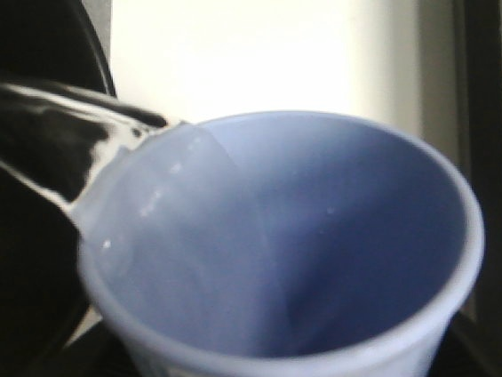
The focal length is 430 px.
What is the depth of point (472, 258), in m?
0.077
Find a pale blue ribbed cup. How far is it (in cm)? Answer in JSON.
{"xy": [370, 218], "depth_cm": 11.9}
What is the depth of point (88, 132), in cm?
13.8
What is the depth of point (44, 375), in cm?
7.4
